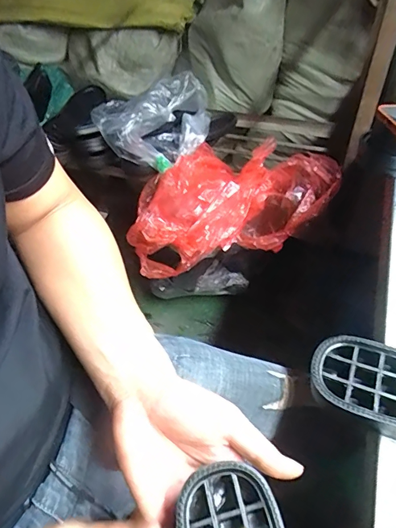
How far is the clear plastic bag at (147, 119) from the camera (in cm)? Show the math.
Edge pixels: (103, 139), (207, 96)
Actual size ≈ 25.2 cm
Apparent size = √((207 - 103)² + (139 - 96)²) = 113 px
Focal length ≈ 410 px
Depth = focal length · actual size / apparent size = 410 · 25.2 / 113 = 91.4 cm
